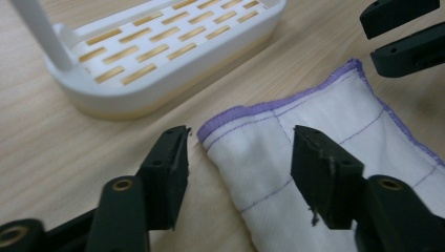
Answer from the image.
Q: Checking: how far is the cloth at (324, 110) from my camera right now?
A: 14.9 cm
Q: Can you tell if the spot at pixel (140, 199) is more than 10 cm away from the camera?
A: no
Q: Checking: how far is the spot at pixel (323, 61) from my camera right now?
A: 18.1 cm
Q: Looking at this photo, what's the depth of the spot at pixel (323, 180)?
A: 7.3 cm
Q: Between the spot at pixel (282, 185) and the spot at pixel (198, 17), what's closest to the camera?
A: the spot at pixel (282, 185)
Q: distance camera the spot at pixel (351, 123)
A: 14.3 cm
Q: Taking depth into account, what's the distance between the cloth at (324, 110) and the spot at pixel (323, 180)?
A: 8.8 cm
